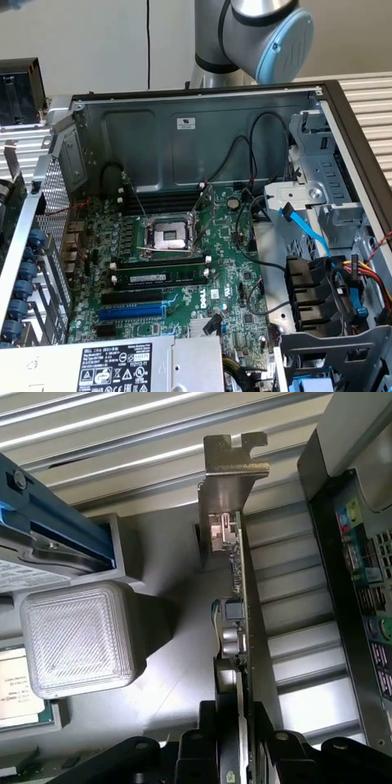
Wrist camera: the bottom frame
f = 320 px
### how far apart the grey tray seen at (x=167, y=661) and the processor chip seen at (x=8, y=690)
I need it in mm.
105 millimeters

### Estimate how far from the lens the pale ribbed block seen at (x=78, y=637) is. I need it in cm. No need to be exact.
8 centimeters

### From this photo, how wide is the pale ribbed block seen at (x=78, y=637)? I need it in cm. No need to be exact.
3 centimeters

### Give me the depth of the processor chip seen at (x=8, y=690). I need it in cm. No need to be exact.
21 centimeters

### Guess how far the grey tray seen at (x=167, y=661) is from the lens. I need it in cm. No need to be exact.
22 centimeters

